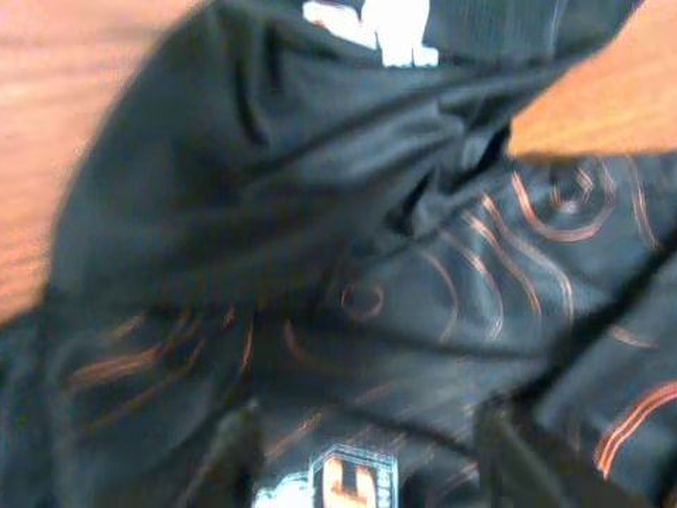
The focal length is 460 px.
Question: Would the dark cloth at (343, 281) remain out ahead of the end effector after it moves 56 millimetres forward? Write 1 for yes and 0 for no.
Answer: 1

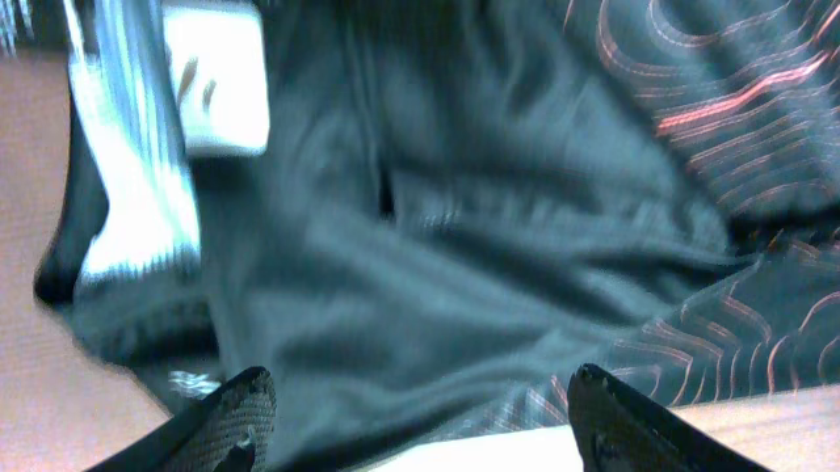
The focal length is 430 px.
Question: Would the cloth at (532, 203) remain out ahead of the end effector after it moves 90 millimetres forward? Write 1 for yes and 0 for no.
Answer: 0

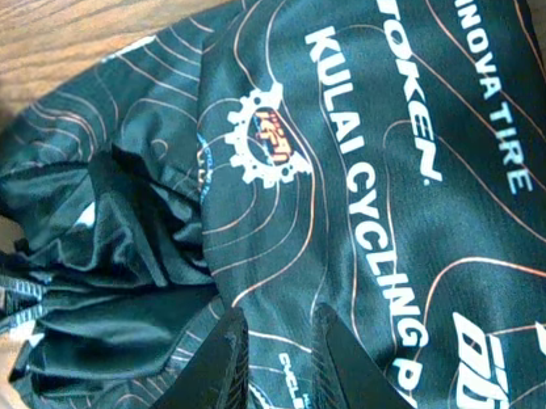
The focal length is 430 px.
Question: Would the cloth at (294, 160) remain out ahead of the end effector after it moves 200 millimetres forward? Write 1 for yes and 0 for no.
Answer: 0

